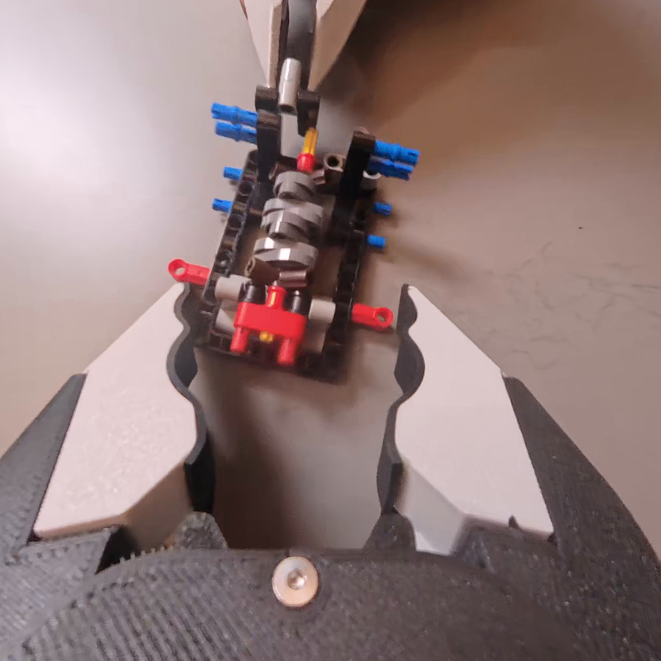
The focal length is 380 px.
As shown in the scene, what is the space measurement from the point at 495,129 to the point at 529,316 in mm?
92

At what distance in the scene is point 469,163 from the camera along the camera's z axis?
179 mm

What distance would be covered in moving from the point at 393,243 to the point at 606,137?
4.81 inches

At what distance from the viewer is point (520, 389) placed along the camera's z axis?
0.091m

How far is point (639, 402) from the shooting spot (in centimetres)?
16.4

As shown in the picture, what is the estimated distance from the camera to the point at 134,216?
0.151 m

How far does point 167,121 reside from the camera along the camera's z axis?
0.163 meters

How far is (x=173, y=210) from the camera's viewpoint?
0.506ft

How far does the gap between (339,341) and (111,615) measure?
0.108 metres

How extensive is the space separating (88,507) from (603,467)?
6.80 inches

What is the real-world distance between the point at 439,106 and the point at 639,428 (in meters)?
0.162

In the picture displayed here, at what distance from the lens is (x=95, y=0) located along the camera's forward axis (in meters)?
0.171

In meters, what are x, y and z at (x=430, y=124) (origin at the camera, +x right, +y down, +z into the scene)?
(0.046, -0.098, 0.182)

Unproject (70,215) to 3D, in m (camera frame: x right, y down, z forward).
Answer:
(-0.109, -0.048, 0.147)

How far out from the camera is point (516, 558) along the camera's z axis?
0.198 feet

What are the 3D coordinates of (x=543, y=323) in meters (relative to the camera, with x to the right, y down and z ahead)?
(0.086, -0.004, 0.166)

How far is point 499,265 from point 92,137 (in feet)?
0.609

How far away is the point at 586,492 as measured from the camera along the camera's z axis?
70mm
